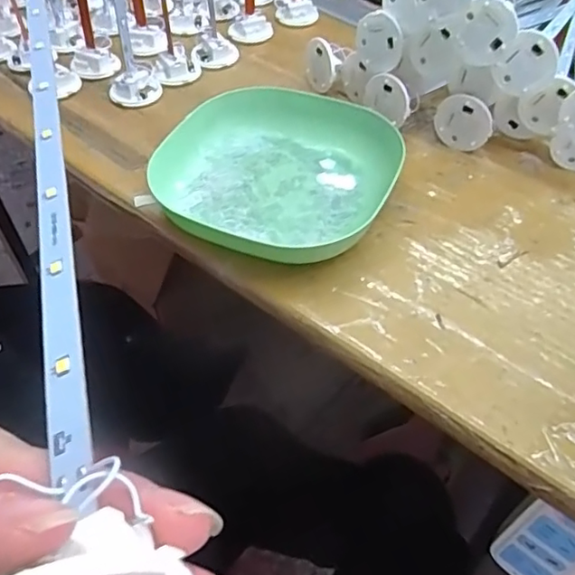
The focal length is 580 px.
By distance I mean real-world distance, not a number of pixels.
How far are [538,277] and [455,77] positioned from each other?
5.98 inches

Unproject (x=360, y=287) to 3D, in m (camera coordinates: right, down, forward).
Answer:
(0.040, 0.000, 0.323)

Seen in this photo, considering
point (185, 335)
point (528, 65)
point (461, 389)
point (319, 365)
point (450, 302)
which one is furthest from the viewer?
point (319, 365)

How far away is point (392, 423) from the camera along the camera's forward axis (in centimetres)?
97.8

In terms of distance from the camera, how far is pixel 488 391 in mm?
280

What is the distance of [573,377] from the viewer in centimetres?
28.4

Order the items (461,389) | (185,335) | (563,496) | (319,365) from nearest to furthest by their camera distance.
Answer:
1. (563,496)
2. (461,389)
3. (185,335)
4. (319,365)

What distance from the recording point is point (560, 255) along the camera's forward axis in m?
0.34

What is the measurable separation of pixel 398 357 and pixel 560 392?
0.256 ft

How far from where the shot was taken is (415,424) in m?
0.95

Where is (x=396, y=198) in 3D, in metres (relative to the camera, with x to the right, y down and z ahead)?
(0.070, -0.057, 0.372)

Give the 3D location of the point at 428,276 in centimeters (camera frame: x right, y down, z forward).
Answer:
(8.0, -0.6, 32.7)

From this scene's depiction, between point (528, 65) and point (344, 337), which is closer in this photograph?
point (344, 337)

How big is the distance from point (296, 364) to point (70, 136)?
0.87 metres

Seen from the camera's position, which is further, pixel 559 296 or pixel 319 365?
pixel 319 365

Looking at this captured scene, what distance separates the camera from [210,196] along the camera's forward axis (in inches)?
14.17

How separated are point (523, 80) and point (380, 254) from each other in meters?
0.15

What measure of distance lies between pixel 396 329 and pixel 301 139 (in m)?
0.17

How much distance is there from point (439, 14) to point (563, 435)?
0.828 feet

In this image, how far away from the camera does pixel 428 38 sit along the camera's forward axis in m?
0.38

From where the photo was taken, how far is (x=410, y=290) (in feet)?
1.05

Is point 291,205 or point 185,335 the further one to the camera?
point 185,335

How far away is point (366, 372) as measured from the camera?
0.29 metres
